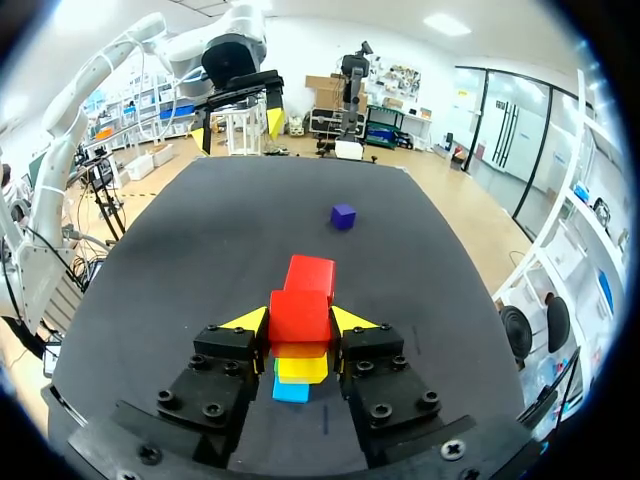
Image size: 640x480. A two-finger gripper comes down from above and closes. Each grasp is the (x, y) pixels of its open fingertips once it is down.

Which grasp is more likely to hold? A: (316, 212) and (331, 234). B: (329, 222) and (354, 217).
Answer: B

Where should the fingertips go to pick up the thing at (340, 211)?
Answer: [[324, 221], [359, 219]]

